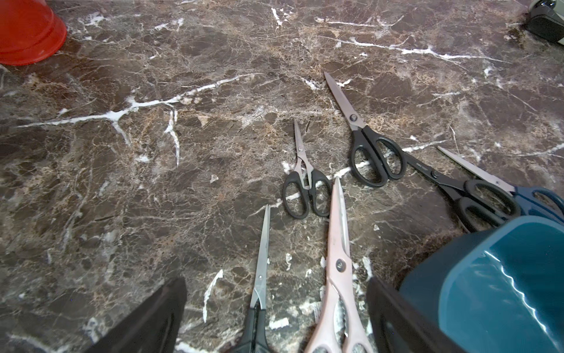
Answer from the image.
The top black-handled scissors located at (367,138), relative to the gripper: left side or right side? Right!
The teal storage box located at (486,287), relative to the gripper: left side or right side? Right!
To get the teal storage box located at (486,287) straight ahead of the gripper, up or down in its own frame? Go down.
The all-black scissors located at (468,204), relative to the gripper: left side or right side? Right!
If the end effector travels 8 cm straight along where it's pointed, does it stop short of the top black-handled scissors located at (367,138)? yes
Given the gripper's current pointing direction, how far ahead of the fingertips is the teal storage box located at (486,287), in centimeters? Approximately 7.5 cm.
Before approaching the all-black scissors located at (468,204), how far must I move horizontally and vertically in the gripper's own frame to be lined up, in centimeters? Go 22.9 cm right and 4.5 cm down.
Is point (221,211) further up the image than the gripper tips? Yes.
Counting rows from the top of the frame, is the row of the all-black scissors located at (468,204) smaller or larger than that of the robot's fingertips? The row number is smaller for the all-black scissors located at (468,204).
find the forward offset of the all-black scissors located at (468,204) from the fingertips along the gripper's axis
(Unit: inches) That'd be 5.2 in.
